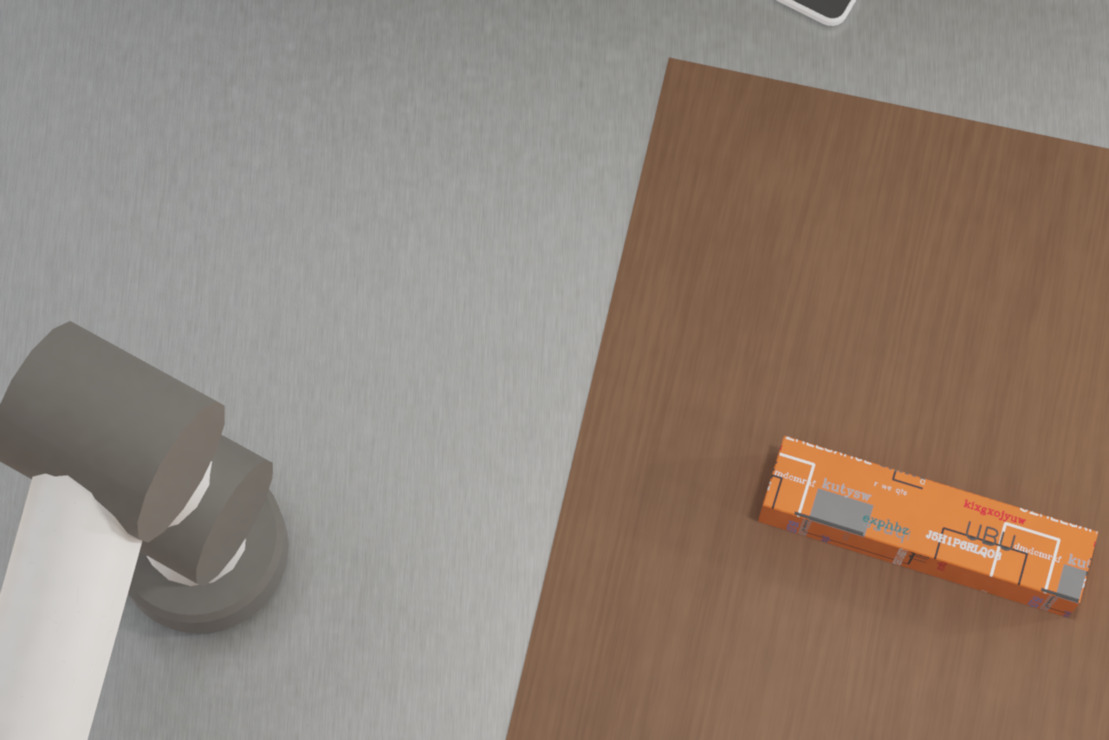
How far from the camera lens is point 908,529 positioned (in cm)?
146.5

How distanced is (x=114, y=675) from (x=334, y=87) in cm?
41.3

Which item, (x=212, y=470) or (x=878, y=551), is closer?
(x=212, y=470)

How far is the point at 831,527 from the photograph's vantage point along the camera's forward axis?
1.467 metres

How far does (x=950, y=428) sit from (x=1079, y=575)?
0.129 meters

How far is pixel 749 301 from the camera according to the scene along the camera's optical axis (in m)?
1.554

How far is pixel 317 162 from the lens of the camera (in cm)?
158.8

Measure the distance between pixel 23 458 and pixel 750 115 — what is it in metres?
0.595

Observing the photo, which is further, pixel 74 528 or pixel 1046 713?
pixel 1046 713

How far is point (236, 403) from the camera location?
60.35 inches

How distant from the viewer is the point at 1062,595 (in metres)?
1.452

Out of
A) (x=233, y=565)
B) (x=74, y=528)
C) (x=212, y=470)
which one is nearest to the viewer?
(x=74, y=528)

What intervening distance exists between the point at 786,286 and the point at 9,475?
50.6 cm

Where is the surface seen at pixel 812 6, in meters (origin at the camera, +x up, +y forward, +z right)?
(0.242, 1.616, 0.172)

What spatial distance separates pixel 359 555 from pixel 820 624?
286 mm

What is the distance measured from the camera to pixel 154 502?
1.202 meters

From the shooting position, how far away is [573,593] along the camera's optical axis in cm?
149.0

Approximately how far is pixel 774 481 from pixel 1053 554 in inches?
6.80

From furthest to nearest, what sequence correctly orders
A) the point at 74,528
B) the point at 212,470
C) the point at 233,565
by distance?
the point at 233,565 > the point at 212,470 > the point at 74,528

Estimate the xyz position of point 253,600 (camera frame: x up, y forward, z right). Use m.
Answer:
(-0.139, 1.461, -0.181)

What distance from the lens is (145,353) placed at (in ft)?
5.066

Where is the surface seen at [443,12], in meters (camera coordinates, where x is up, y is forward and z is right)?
(0.239, 1.624, -0.075)
